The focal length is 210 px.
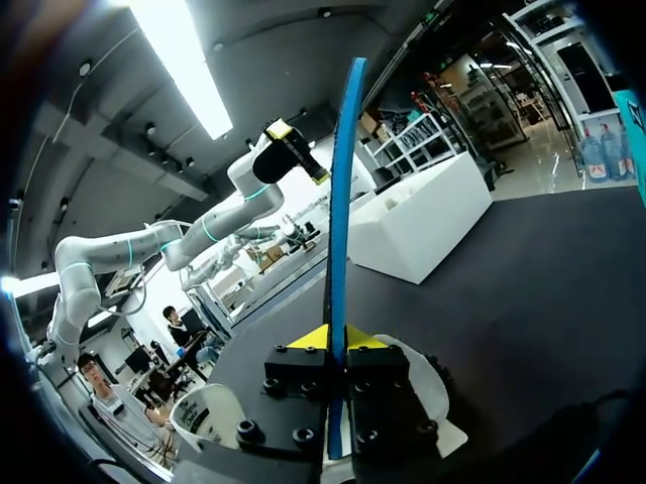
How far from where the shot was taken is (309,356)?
7.9cm

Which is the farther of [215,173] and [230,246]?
[215,173]

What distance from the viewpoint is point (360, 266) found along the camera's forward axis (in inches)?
25.63

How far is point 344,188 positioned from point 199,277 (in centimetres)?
193.2

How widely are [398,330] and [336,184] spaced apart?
0.272 metres

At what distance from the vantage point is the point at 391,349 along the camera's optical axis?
85 millimetres

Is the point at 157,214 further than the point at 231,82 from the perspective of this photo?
Yes

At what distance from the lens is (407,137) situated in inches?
129.48

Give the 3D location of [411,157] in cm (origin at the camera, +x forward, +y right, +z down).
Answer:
(374.9, 143.9, -178.8)

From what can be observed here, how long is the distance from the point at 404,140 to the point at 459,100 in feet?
4.387

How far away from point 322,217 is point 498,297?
3992 mm

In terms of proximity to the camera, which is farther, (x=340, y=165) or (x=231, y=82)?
(x=231, y=82)

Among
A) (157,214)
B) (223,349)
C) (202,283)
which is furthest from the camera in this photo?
(157,214)

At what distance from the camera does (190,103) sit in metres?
1.169

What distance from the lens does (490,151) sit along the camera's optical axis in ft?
8.609

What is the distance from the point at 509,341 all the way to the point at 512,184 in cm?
297.9

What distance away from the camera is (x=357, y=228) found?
0.441 metres

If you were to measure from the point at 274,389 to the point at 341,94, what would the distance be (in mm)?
5125

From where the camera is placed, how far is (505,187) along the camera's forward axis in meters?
2.096

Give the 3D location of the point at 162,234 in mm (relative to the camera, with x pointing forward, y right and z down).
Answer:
(515, -576, -45)

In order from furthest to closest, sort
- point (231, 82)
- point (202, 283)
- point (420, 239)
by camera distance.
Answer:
point (231, 82) → point (202, 283) → point (420, 239)

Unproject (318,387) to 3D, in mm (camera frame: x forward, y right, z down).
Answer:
(67, -8, 53)

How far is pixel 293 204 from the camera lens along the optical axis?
4452mm
